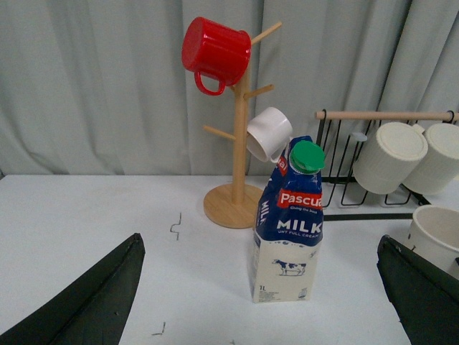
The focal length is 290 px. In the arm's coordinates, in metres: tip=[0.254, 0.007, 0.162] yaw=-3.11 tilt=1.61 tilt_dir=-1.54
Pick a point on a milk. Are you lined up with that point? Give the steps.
Milk: pixel (288, 230)
Going straight down, the gripper lands: below the image
Offset right in the image ≈ 0.058 m
Offset up in the image ≈ 0.154 m
Image right, in the arm's axes = (cos(yaw), sin(yaw)) = (cos(-3.11), sin(-3.11)) = (-1.000, -0.032)
Image up, in the arm's axes = (-sin(yaw), cos(yaw)) = (0.032, -1.000)
Move = offset right × image right + offset up × image up = 0.058 × (-1.000, -0.032) + 0.154 × (0.032, -1.000) = (-0.053, -0.156) m
Target = tip + move = (0.254, 0.007) + (-0.053, -0.156) = (0.201, -0.149) m
Distance to move = √((-0.053)² + (-0.156)²) = 0.165 m
Lined up (within 0.02 m)? 0.165 ≥ 0.02, so no
